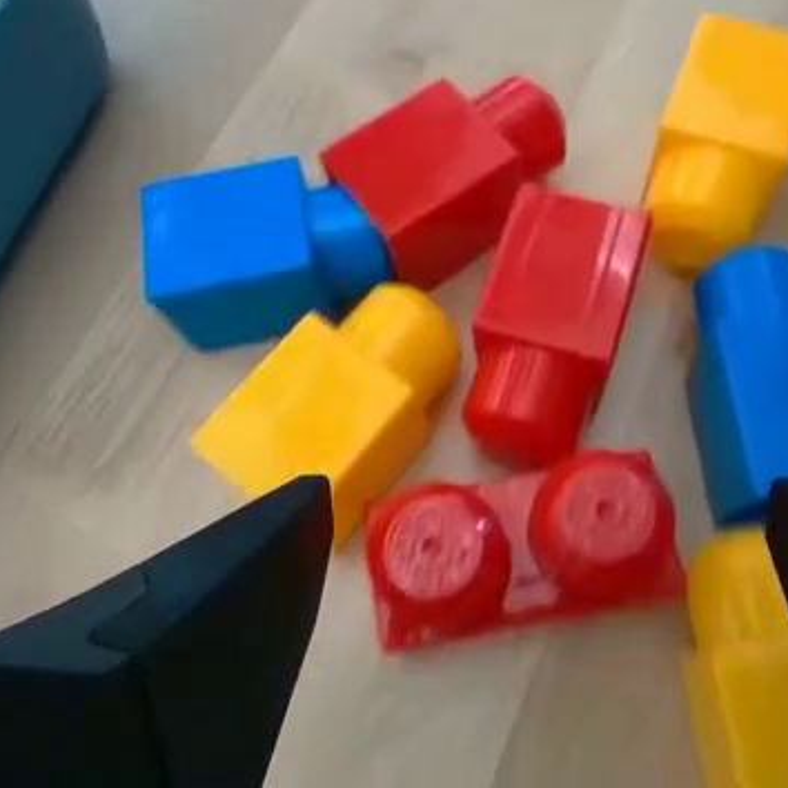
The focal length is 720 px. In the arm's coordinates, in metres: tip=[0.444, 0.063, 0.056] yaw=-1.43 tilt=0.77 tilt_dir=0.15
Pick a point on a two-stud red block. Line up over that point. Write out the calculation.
Two-stud red block: pixel (521, 542)
Going straight down, the gripper lands at: (539, 553)
Offset right in the picture ≈ -0.004 m
Offset up in the picture ≈ 0.004 m
Picture right, in the arm's axes = (cos(yaw), sin(yaw)) = (cos(-1.43), sin(-1.43)) = (0.140, -0.990)
Picture up, in the arm's axes = (-sin(yaw), cos(yaw)) = (0.990, 0.140)
Move = offset right × picture right + offset up × picture up = -0.004 × (0.140, -0.990) + 0.004 × (0.990, 0.140) = (0.003, 0.005) m
Target = tip + move = (0.444, 0.063) + (0.003, 0.005) = (0.447, 0.068) m
Distance to move = √(0.003² + 0.005²) = 0.006 m
Lined up to begin with (within 0.02 m)? 0.006 < 0.02, so yes
